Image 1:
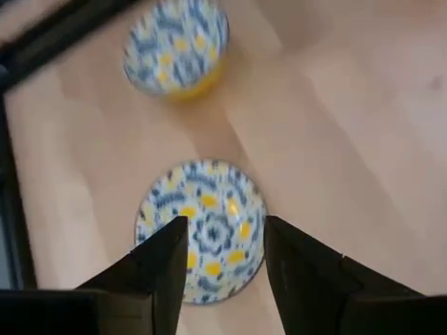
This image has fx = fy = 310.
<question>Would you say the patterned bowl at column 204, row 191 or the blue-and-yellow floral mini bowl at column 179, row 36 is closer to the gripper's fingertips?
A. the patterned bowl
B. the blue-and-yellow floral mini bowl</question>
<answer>A. the patterned bowl</answer>
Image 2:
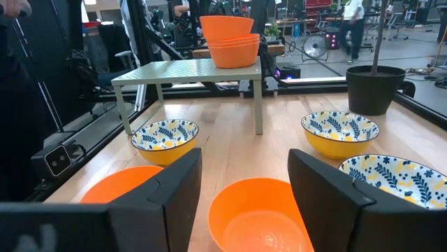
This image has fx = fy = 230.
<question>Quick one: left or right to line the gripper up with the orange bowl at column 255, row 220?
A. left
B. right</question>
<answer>B. right</answer>
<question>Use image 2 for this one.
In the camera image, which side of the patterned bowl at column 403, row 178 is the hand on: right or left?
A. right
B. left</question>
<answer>B. left</answer>
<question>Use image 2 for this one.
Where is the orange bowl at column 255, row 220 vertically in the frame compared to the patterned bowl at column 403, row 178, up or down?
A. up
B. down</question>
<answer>B. down</answer>
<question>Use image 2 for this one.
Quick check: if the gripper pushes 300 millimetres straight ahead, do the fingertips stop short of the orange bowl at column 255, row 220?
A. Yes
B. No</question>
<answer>B. No</answer>
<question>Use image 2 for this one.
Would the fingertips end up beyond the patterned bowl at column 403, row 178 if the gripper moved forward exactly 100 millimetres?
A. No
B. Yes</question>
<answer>A. No</answer>
